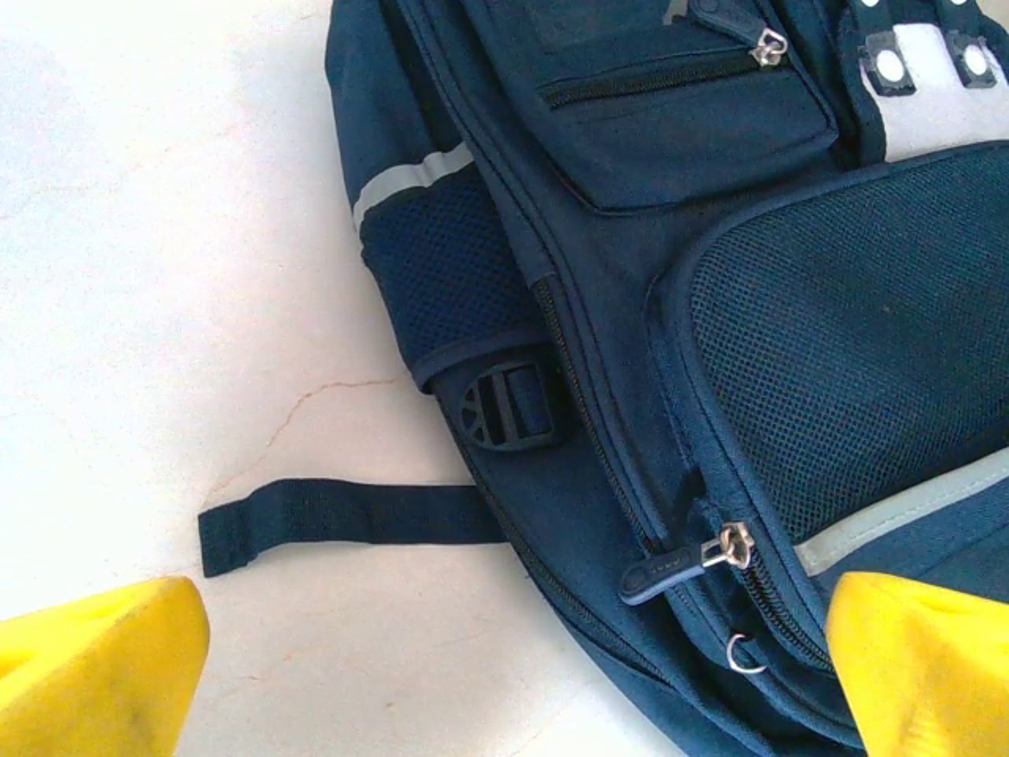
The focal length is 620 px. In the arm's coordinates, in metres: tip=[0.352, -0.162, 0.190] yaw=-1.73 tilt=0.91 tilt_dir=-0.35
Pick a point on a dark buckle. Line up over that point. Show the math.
Dark buckle: pixel (516, 406)
Where the gripper would land: (420, 633)
Gap right in the picture ≈ 0.027 m
Gap up in the picture ≈ 0.077 m
Picture right, in the arm's axes = (cos(yaw), sin(yaw)) = (cos(-1.73), sin(-1.73)) = (-0.159, -0.987)
Picture up, in the arm's axes = (-sin(yaw), cos(yaw)) = (0.987, -0.159)
Move = gap right * picture right + gap up * picture up = 0.027 * (-0.159, -0.987) + 0.077 * (0.987, -0.159) = (0.072, -0.039) m
Target = tip + move = (0.352, -0.162) + (0.072, -0.039) = (0.424, -0.201) m
Distance to move = sqrt(0.072^2 + (-0.039)^2) = 0.082 m
Lined up before the move (within 0.02 m)? 0.082 >= 0.02, so no
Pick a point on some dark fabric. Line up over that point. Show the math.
Dark fabric: pixel (848, 311)
Where the gripper would land: (420, 633)
Gap right in the picture ≈ 0.127 m
Gap up in the picture ≈ 0.096 m
Picture right, in the arm's axes = (cos(yaw), sin(yaw)) = (cos(-1.73), sin(-1.73)) = (-0.159, -0.987)
Picture up, in the arm's axes = (-sin(yaw), cos(yaw)) = (0.987, -0.159)
Move = gap right * picture right + gap up * picture up = 0.127 * (-0.159, -0.987) + 0.096 * (0.987, -0.159) = (0.075, -0.141) m
Target = tip + move = (0.352, -0.162) + (0.075, -0.141) = (0.427, -0.303) m
Distance to move = sqrt(0.075^2 + (-0.141)^2) = 0.160 m
Lined up before the move (within 0.02 m)? 0.160 >= 0.02, so no
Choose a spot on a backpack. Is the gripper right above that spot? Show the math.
Backpack: pixel (685, 253)
Where the gripper would land: (420, 633)
Gap right in the picture ≈ 0.067 m
Gap up in the picture ≈ 0.108 m
Picture right, in the arm's axes = (cos(yaw), sin(yaw)) = (cos(-1.73), sin(-1.73)) = (-0.159, -0.987)
Picture up, in the arm's axes = (-sin(yaw), cos(yaw)) = (0.987, -0.159)
Move = gap right * picture right + gap up * picture up = 0.067 * (-0.159, -0.987) + 0.108 * (0.987, -0.159) = (0.096, -0.083) m
Target = tip + move = (0.352, -0.162) + (0.096, -0.083) = (0.448, -0.245) m
Distance to move = sqrt(0.096^2 + (-0.083)^2) = 0.127 m
Lined up (within 0.02 m)? 0.127 >= 0.02, so no
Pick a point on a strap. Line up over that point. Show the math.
Strap: pixel (289, 511)
Where the gripper would land: (420, 633)
Gap right in the picture ≈ -0.054 m
Gap up in the picture ≈ 0.043 m
Picture right, in the arm's axes = (cos(yaw), sin(yaw)) = (cos(-1.73), sin(-1.73)) = (-0.159, -0.987)
Picture up, in the arm's axes = (-sin(yaw), cos(yaw)) = (0.987, -0.159)
Move = gap right * picture right + gap up * picture up = -0.054 * (-0.159, -0.987) + 0.043 * (0.987, -0.159) = (0.051, 0.046) m
Target = tip + move = (0.352, -0.162) + (0.051, 0.046) = (0.403, -0.116) m
Distance to move = sqrt(0.051^2 + 0.046^2) = 0.069 m
Lined up before the move (within 0.02 m)? 0.069 >= 0.02, so no
